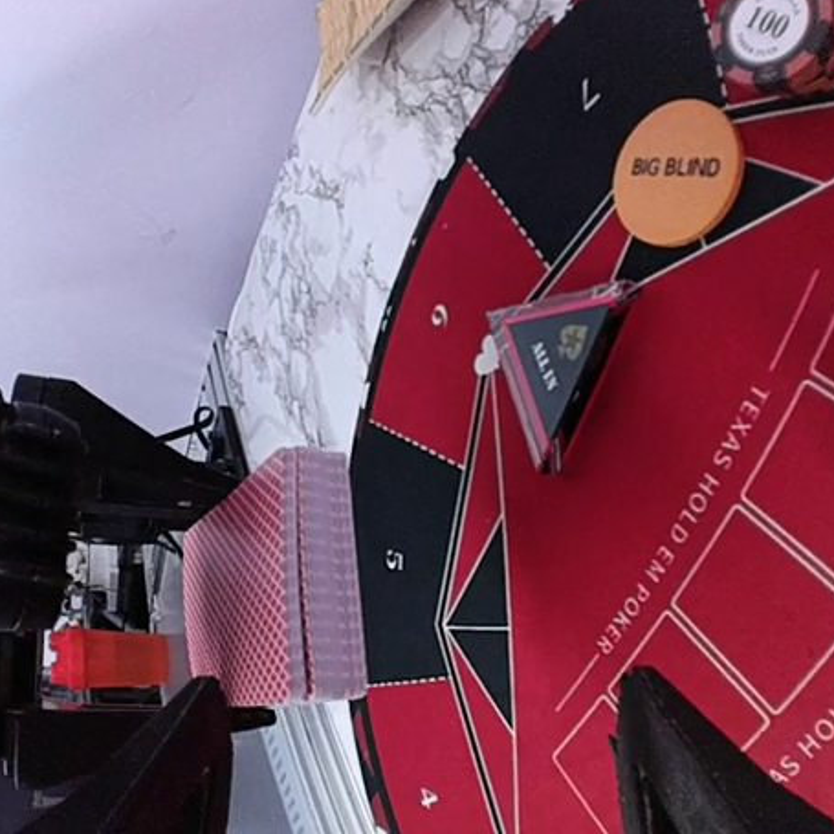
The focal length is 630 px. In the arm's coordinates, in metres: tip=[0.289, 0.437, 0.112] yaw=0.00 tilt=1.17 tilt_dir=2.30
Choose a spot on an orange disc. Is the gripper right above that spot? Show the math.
Orange disc: pixel (679, 165)
Spot straight below the gripper: (733, 641)
Offset right in the picture ≈ 0.007 m (measured parallel to the ground, though from here the point appears left of the landing spot)
Offset up in the picture ≈ 0.137 m
Picture right, in the arm's axes = (cos(yaw), sin(yaw)) = (cos(0.00), sin(0.00)) = (1.000, 0.000)
Picture up, in the arm's axes = (-sin(yaw), cos(yaw)) = (0.000, 1.000)
Move = offset right × picture right + offset up × picture up = 0.007 × (1.000, 0.000) + 0.137 × (0.000, 1.000) = (0.007, 0.137) m
Target = tip + move = (0.289, 0.437) + (0.007, 0.137) = (0.296, 0.574) m
Length of the move = √(0.007² + 0.137²) = 0.137 m
Lined up (within 0.02 m)? 0.137 ≥ 0.02, so no
